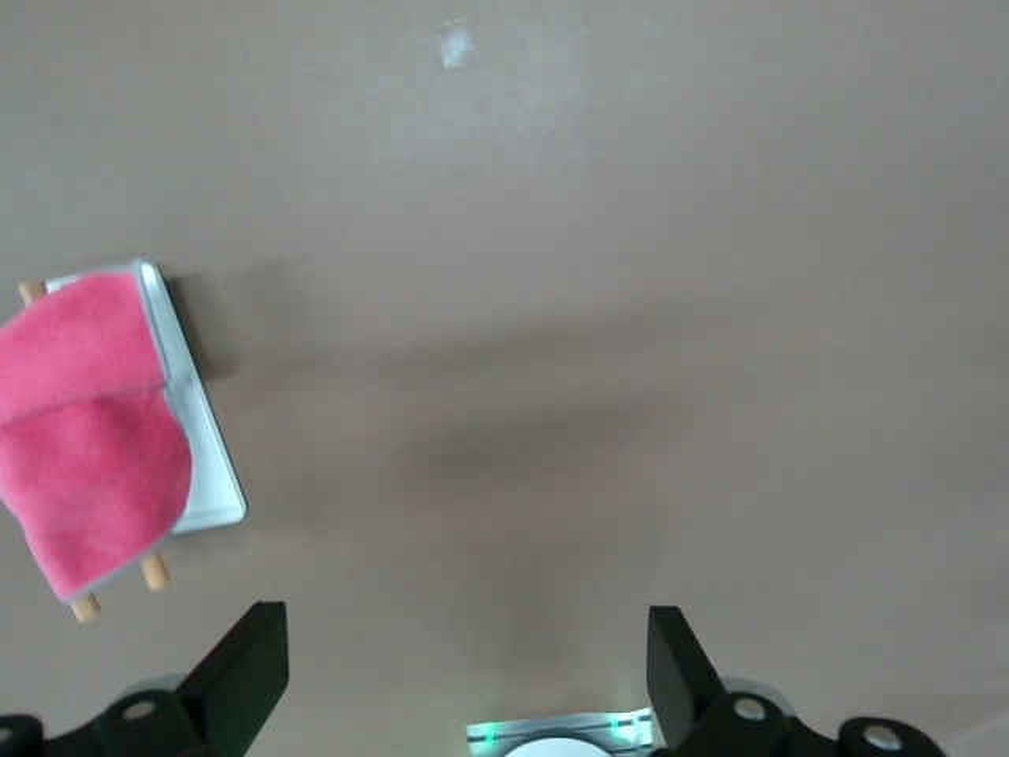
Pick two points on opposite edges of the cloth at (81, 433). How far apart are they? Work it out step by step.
True size ~ 19.4 cm
Edge pixels: (39, 300), (124, 564)
Size in the image = sqrt((124 - 39)**2 + (564 - 300)**2) = 277 px
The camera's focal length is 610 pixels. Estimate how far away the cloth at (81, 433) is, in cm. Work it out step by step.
Depth = focal length * true size / size in the image = 610 * 19.4 / 277 = 42.7 cm
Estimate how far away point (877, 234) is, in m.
0.50
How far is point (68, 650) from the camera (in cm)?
62.0
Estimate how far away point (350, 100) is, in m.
0.47
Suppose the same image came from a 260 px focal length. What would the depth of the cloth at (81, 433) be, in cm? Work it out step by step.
Depth = focal length * true size / size in the image = 260 * 19.4 / 277 = 18.2 cm
